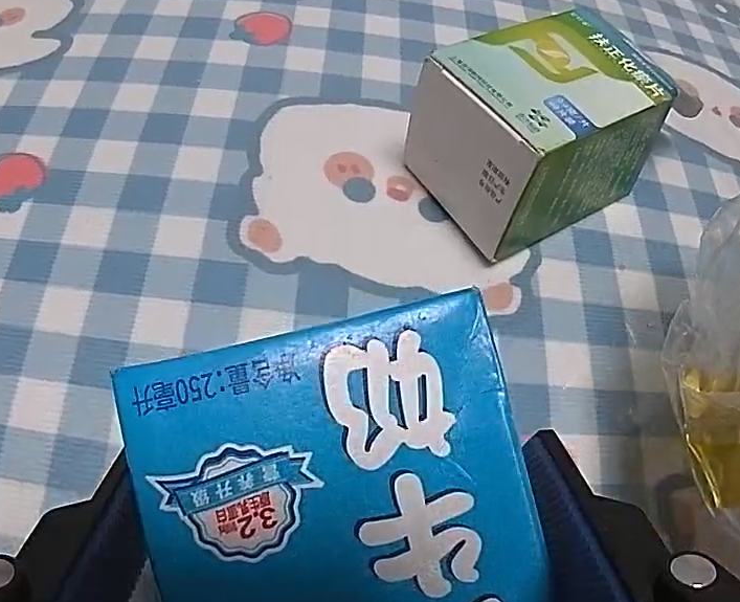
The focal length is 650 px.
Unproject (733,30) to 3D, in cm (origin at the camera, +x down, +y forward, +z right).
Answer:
(-15.7, 31.3, 21.6)

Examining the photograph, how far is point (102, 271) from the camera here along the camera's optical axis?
0.584 feet

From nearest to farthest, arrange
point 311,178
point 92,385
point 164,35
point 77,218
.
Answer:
point 92,385
point 77,218
point 311,178
point 164,35

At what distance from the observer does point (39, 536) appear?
0.265ft

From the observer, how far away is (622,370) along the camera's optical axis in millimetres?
187

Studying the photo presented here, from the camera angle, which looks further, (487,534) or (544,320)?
(544,320)

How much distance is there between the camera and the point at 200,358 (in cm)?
9.9

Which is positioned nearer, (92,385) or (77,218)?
(92,385)

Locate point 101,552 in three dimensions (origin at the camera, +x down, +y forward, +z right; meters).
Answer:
(0.037, 0.082, -0.038)

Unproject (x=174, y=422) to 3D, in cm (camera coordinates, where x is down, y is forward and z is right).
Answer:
(1.9, 9.6, -3.0)

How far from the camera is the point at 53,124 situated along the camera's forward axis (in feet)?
0.666

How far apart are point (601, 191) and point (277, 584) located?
16.8 cm

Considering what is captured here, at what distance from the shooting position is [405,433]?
0.323ft

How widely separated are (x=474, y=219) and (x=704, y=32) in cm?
22.8

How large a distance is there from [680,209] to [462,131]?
4.20 inches

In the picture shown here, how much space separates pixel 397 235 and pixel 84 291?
9.6 centimetres

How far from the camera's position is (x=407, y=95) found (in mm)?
232

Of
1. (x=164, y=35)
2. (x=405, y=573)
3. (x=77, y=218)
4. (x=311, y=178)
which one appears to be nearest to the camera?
(x=405, y=573)

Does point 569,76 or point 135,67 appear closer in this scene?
point 569,76

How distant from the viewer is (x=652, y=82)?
187 mm

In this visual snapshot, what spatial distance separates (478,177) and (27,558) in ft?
0.493

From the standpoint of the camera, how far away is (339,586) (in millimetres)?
91

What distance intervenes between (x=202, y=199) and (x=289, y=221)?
2.9 cm
